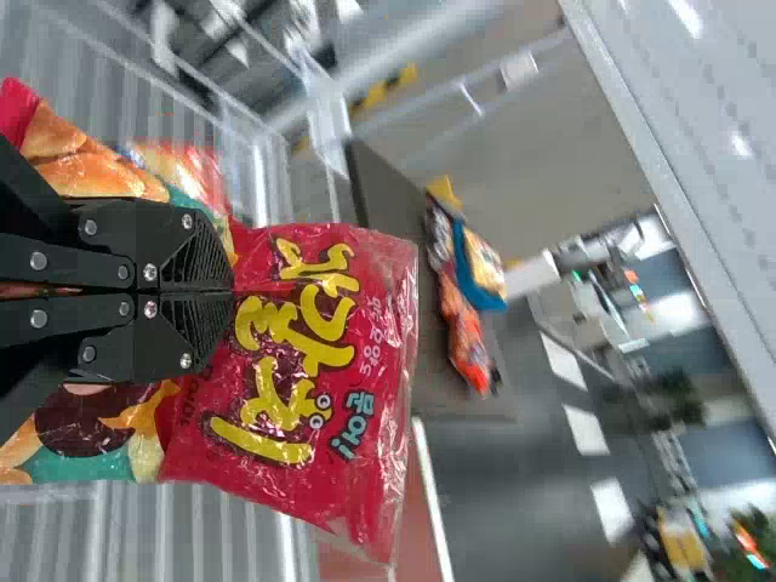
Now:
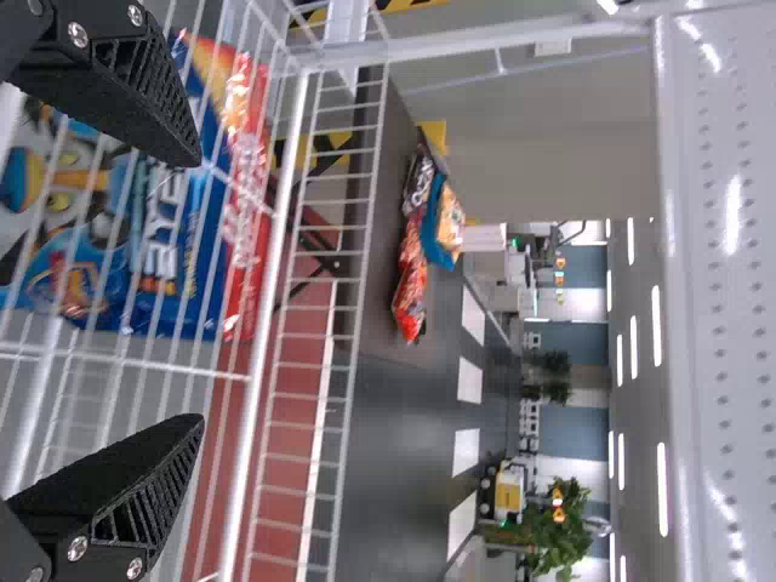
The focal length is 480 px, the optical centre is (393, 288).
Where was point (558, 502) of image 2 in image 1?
[746, 539]
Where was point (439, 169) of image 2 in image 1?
[454, 218]
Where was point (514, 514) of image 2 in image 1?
[701, 571]
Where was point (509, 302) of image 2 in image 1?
[595, 334]
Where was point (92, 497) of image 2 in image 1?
on the gripper
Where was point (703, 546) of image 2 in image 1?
out of view
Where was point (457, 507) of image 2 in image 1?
[625, 575]
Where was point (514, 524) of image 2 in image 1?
[705, 579]
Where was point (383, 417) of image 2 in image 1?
[504, 494]
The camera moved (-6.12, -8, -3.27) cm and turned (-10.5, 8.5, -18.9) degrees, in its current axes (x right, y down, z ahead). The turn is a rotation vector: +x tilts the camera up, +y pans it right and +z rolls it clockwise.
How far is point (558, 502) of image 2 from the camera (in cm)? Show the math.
Same point in image 1: (746, 539)
Lens distortion: small
Corrected for the turn = (746, 539) rotated by (10.5, -8.5, 18.9) degrees = (555, 495)
Shift in y = 495 − 502 = -7 px, too small to triangulate
Depth ≈ 742.1 cm
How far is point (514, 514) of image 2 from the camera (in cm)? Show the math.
Same point in image 1: (701, 571)
Lens distortion: small
Corrected for the turn = (701, 571) rotated by (10.5, -8.5, 18.9) degrees = (511, 510)
Shift in y = 510 − 514 = -4 px, too small to triangulate
Depth ≈ 717.1 cm
